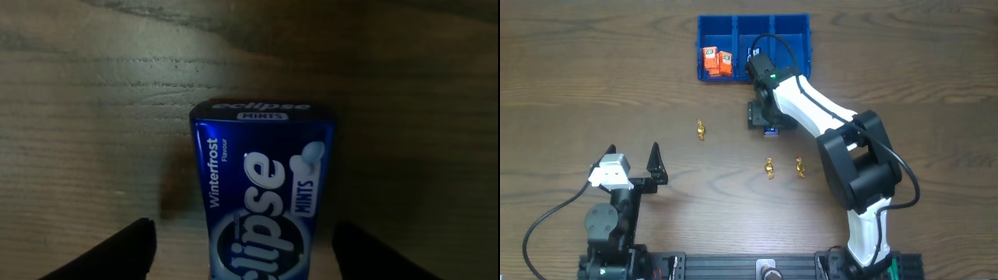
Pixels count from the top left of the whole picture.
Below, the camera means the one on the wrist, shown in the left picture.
Prompt: Horizontal and vertical move so the jaws point at the blue mint box at (264, 203)?
Response: That's 0 inches right and 1 inch up.

Prompt: depth of the blue mint box at (264, 203)
Response: Its depth is about 3 inches.

